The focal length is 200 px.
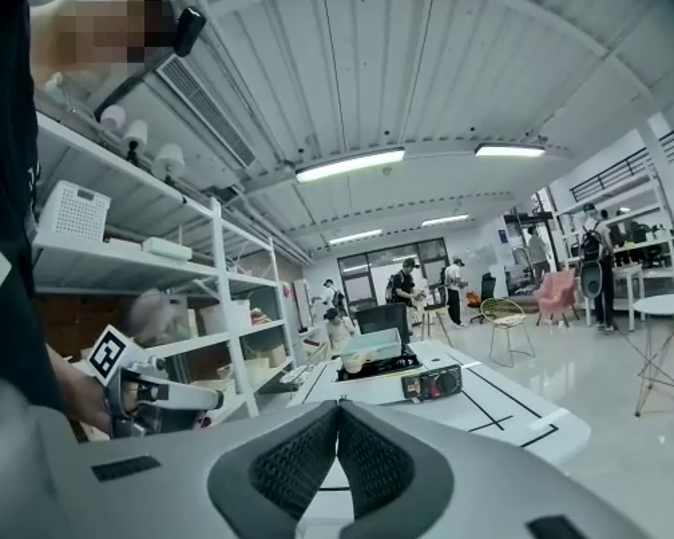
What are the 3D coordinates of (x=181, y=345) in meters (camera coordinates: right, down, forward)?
(-0.723, 0.331, 0.753)

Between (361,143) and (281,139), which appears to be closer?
(281,139)

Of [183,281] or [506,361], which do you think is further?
[506,361]

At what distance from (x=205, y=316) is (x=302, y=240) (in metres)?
3.374

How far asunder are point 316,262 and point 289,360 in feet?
10.527

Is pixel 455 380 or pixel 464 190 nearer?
pixel 455 380

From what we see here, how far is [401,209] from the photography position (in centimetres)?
421.5

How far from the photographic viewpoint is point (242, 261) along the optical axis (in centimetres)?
245.4

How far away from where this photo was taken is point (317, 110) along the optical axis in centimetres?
170.5

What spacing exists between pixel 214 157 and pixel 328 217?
2.736 meters

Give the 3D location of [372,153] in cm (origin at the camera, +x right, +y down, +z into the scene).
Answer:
(36.7, -124.1, 200.6)

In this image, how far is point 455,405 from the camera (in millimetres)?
317

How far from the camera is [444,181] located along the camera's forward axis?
339.1cm

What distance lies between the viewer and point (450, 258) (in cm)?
459.1

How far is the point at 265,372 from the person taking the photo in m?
1.353

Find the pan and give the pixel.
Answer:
(375, 344)

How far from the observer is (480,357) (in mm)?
1941

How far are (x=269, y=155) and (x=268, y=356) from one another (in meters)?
2.177
